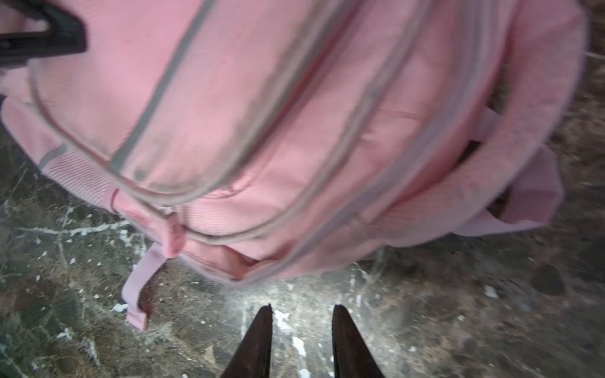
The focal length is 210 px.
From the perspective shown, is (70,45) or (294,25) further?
(70,45)

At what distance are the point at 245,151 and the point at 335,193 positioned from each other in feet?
0.165

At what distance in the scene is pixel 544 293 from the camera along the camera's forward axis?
129 mm

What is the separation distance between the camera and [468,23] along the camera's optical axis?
0.099m

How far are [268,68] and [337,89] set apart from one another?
0.036 metres

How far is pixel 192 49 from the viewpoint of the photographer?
97 millimetres

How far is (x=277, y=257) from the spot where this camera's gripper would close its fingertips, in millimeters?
42

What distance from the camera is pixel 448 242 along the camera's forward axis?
144 millimetres

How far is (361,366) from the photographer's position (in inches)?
2.45

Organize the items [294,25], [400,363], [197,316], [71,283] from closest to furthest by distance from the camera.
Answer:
1. [294,25]
2. [400,363]
3. [197,316]
4. [71,283]

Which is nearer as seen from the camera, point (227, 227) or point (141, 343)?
point (227, 227)

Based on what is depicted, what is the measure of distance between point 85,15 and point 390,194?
191 millimetres

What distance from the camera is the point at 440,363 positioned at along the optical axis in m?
0.142

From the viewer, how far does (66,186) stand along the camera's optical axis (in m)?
0.207

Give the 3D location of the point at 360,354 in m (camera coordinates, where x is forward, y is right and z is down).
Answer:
(0.066, 0.019, 0.047)

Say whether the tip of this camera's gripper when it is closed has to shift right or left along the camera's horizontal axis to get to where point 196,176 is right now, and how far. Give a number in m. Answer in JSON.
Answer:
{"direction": "left", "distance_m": 0.048}

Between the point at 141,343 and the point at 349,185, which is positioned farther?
the point at 141,343

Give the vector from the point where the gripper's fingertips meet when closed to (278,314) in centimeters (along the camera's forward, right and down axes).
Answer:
(8.1, -1.7, 4.1)

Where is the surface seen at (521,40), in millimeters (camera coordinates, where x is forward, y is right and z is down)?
(94, 98, -65)

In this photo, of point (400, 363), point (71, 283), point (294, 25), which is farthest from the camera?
point (71, 283)

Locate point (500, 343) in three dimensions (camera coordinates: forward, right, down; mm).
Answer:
(134, 127, 87)

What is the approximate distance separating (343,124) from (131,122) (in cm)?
10.9

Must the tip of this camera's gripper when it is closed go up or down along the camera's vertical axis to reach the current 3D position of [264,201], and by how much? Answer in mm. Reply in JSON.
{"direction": "up", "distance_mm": 48}

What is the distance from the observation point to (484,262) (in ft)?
0.451

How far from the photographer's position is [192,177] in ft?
0.334

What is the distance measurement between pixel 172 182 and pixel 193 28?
68 millimetres

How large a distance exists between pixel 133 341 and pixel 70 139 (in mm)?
203
